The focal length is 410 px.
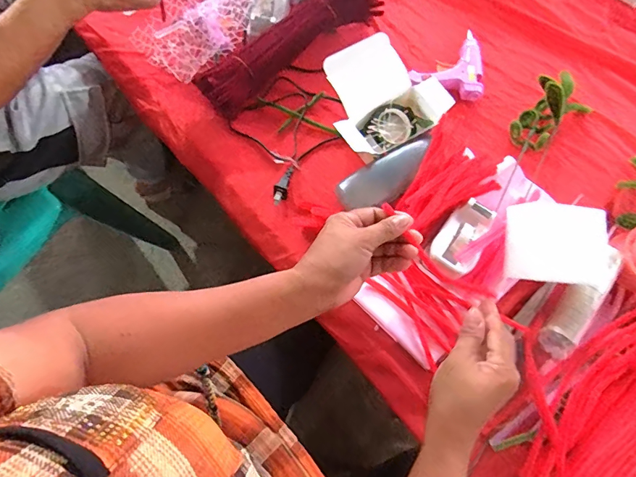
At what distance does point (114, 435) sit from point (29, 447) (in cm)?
3.4

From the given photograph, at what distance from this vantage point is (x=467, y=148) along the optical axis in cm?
52.2

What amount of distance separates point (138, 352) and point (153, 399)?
0.116 metres

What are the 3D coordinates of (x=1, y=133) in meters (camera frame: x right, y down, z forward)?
(-0.435, -0.144, 0.561)

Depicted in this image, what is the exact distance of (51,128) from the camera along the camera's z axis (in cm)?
60.2

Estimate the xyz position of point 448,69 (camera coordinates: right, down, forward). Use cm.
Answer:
(18.8, -24.2, 58.5)

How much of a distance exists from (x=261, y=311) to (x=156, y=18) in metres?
0.502

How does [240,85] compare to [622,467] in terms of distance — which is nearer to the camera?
[622,467]

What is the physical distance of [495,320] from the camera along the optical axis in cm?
38.1

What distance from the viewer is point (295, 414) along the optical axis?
98.4cm

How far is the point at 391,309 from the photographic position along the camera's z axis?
48.4 cm

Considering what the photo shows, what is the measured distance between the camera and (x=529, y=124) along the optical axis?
1.839 feet

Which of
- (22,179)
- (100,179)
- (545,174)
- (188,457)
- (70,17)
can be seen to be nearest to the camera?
(188,457)

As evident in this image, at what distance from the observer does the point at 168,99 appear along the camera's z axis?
585 millimetres

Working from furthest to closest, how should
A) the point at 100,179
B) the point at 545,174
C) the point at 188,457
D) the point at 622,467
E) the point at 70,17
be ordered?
the point at 100,179 → the point at 545,174 → the point at 70,17 → the point at 622,467 → the point at 188,457

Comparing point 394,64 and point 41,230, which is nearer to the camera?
point 394,64

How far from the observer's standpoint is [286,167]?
544mm

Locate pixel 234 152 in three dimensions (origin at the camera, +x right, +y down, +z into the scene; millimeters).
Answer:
(-115, -118, 559)

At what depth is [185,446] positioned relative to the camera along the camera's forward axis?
0.731 feet

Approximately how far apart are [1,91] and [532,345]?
2.261 ft

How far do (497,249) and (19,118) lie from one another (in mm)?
664

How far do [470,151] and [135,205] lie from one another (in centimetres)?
88.5
